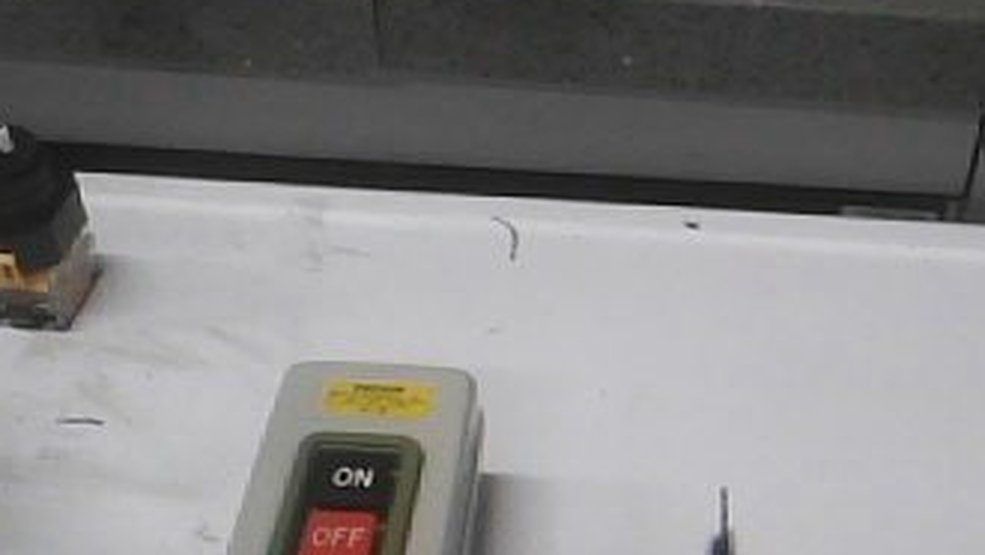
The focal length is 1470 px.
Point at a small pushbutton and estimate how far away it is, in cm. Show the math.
Position in the image: (19, 219)
Edge pixels: (14, 127), (40, 325)
Span in the image = √((40 − 14)² + (325 − 127)²) = 200 px
Real span ≈ 6.9 cm
Depth = focal length × real span ÷ span in the image = 1470 × 6.9 ÷ 200 = 50.7 cm
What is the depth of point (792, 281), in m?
0.54
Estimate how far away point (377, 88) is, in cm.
55.3
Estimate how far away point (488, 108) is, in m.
0.56
